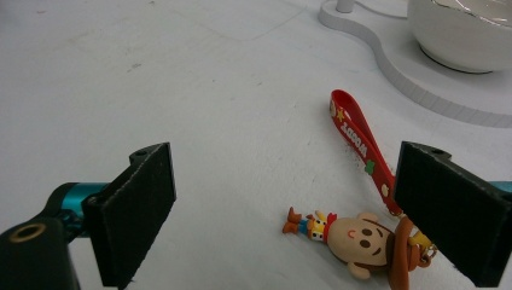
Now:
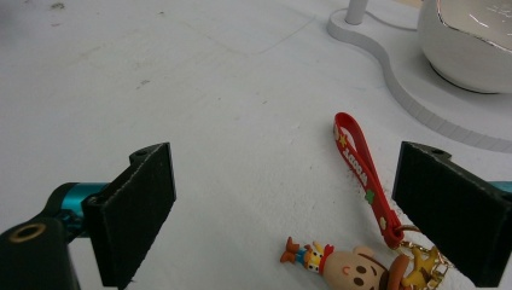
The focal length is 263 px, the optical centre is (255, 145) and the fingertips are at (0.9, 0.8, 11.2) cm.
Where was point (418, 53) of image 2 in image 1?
[409, 39]
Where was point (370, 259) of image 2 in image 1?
[374, 223]
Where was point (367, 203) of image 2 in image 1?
[367, 174]
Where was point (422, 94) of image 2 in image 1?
[414, 75]
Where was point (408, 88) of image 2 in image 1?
[401, 69]
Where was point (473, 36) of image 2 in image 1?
[465, 12]
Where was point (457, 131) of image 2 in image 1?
[449, 107]
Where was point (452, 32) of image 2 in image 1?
[442, 9]
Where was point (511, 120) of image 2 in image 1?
[501, 96]
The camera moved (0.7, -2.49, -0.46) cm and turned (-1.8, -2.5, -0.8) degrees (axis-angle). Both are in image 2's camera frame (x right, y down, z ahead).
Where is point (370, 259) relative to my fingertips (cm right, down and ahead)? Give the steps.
Match in image 1: (374, 223)
Lens distortion: small
Without the rotation = (374, 223) rotated by (1.8, 2.5, 0.8) degrees = (386, 217)
Disparity in y = 217 - 259 = -42 px
Pixels from centre = 217 - 145 = 72 px
Depth = (focal length · move down - pixels from centre · move ahead) / disparity = (263 · (-2.49) - 72 · (-0.46)) / (-42) = (-654.87 - (-33.12)) / (-42) = -621.75 / (-42) = 14.8 cm
Right of the camera = (x - centre x) · depth / focal length = (370 - 255) · 14.8 / 263 = 6.5 cm
Down from the camera = (y - centre y) · depth / focal length = (259 - 145) · 14.8 / 263 = 6.4 cm
Offset = (right, down, depth) - fingertips = (6.5, 6.4, 14.8) - (0.9, 0.8, 11.2) = (5.6, 5.6, 3.6) cm
Between the fingers? no
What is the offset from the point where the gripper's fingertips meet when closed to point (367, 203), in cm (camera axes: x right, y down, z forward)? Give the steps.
Match in image 1: (367, 174)
Lens distortion: small
Without the rotation = (367, 174) rotated by (1.8, 2.5, 0.8) degrees = (380, 168)
Disparity in y = 168 - 203 = -35 px
Pixels from centre = 168 - 145 = 23 px
Depth = (focal length · move down - pixels from centre · move ahead) / disparity = (263 · (-2.49) - 23 · (-0.46)) / (-35) = (-654.87 - (-10.58)) / (-35) = -644.29 / (-35) = 18.4 cm
Right of the camera = (x - centre x) · depth / focal length = (367 - 255) · 18.4 / 263 = 7.8 cm
Down from the camera = (y - centre y) · depth / focal length = (203 - 145) · 18.4 / 263 = 4.1 cm
Offset = (right, down, depth) - fingertips = (7.8, 4.1, 18.4) - (0.9, 0.8, 11.2) = (6.9, 3.3, 7.2) cm
Between the fingers? no
